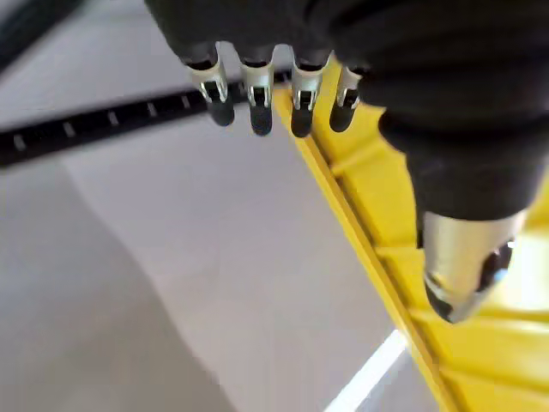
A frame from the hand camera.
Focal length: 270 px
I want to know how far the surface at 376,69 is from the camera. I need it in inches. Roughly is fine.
3 inches, roughly.
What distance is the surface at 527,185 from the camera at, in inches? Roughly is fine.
I'd estimate 3 inches.
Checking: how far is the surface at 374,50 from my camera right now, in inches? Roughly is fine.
Its depth is about 3 inches.
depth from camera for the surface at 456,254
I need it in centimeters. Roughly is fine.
11 centimeters from the camera.
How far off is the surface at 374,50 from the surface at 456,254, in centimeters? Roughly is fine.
Close to 8 centimeters.
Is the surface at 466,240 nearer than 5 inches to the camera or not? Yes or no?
yes
